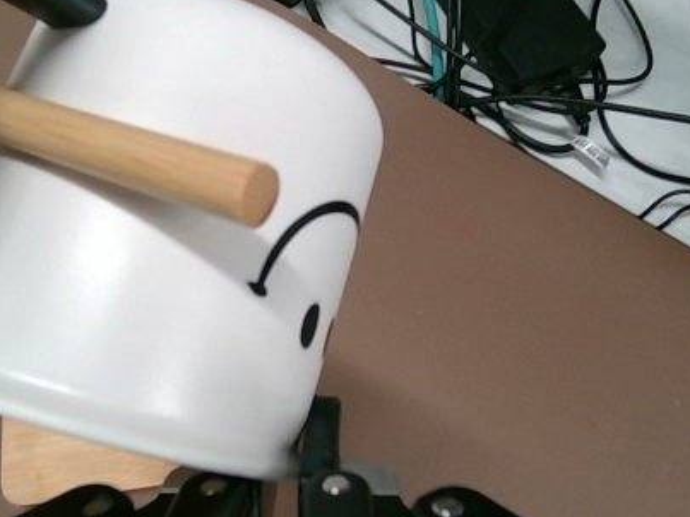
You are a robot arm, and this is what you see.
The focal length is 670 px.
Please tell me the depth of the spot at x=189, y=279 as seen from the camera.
Close to 11.0 centimeters.
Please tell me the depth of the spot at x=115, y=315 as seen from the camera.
Close to 10.5 centimeters.
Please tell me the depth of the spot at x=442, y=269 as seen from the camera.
Close to 45.7 centimeters.
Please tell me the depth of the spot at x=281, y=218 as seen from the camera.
Close to 11.9 centimeters.
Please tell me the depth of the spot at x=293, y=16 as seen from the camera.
Close to 49.3 centimeters.
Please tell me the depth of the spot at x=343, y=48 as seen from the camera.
Close to 49.3 centimeters.
